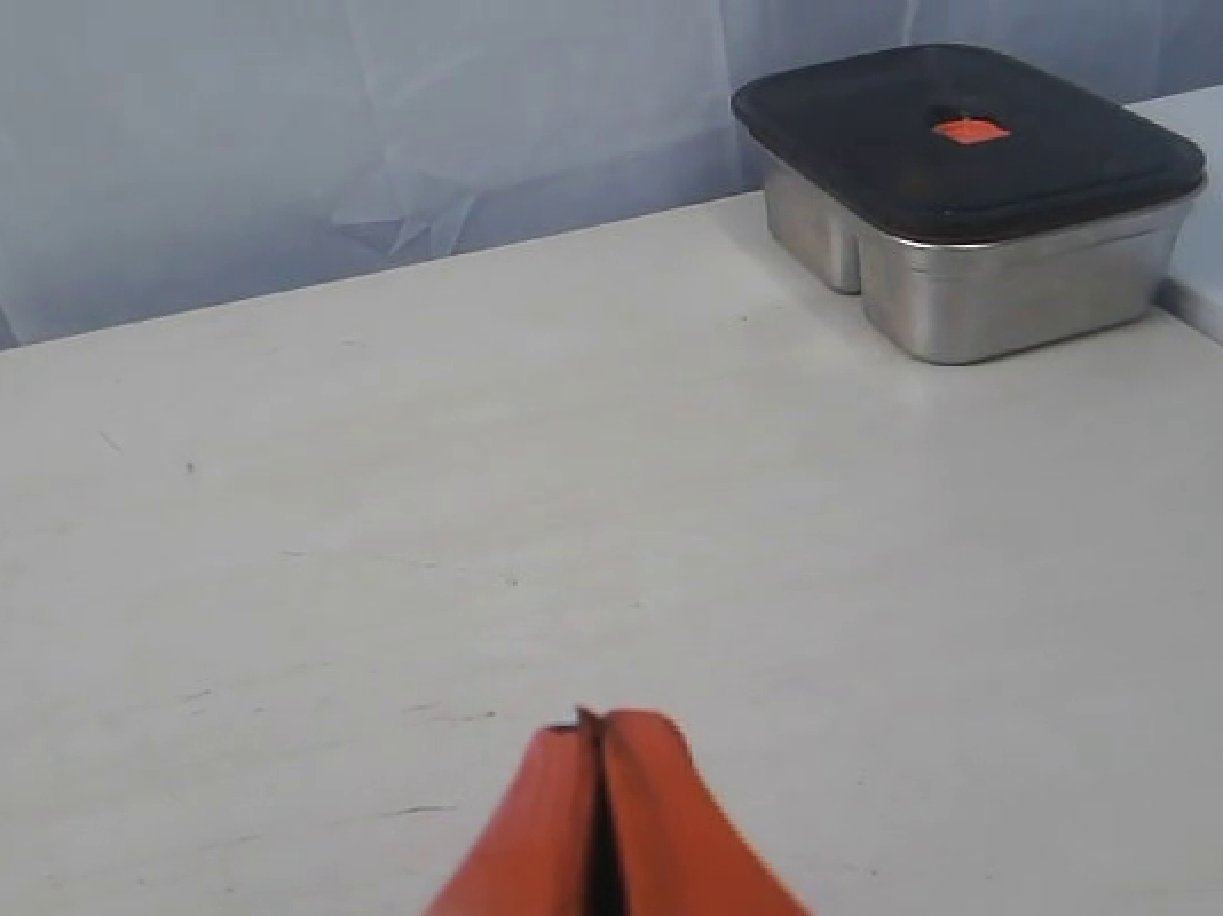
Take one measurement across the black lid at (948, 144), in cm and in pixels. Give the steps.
Actual span ≈ 19.2 cm
Opposite edges: (761, 144), (1192, 144)
Span in pixels = 1192 − 761 = 431 px
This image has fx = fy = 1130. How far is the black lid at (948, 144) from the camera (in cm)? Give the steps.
Depth = focal length × actual span / span in pixels = 1130 × 19.2 / 431 = 50.3 cm
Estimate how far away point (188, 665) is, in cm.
39.7
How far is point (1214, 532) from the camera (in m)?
0.385
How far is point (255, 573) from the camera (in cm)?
43.5
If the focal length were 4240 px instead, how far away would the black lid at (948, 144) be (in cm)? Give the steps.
Depth = focal length × actual span / span in pixels = 4240 × 19.2 / 431 = 188.9 cm
